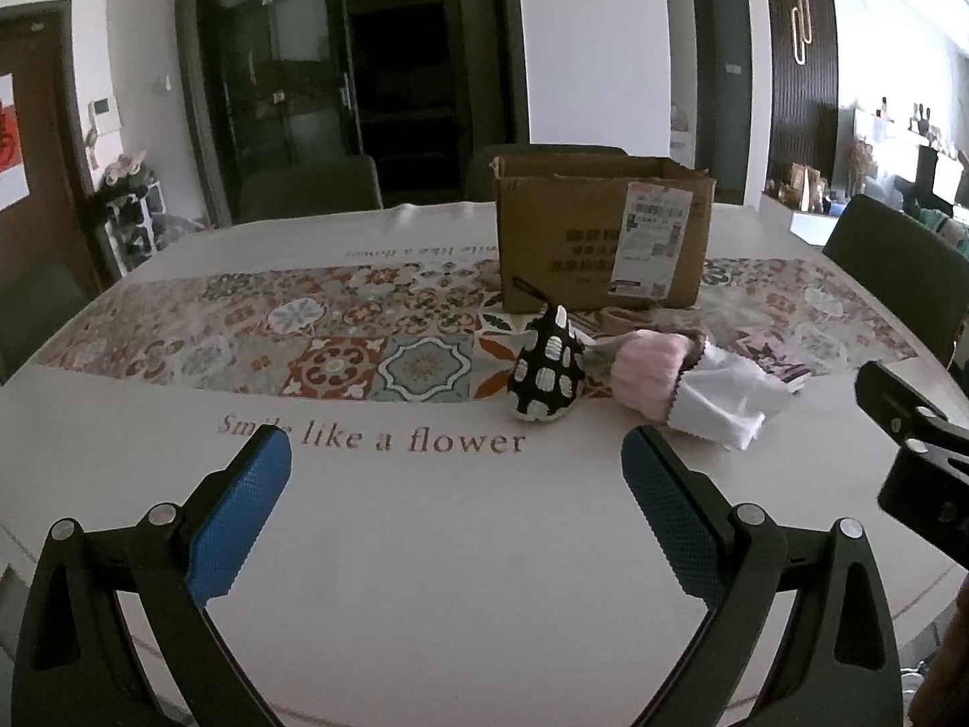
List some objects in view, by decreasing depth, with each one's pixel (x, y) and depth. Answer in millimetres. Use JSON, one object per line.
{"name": "dark chair", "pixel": [348, 184], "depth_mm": 899}
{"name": "dark chair", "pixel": [478, 185], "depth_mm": 867}
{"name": "brown cardboard box", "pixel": [559, 214], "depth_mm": 392}

